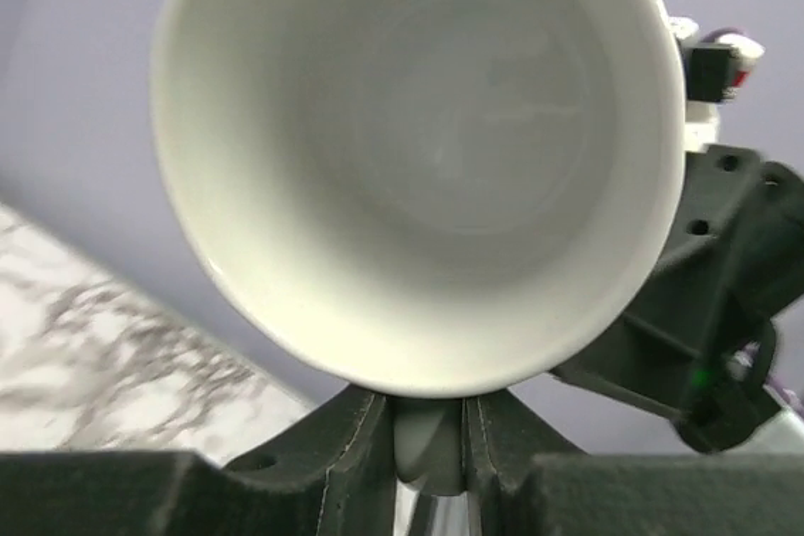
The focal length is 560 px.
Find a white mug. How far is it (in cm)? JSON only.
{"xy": [420, 138], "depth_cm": 13.9}
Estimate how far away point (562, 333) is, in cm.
10.0
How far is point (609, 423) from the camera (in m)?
0.78
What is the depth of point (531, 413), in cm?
9.4
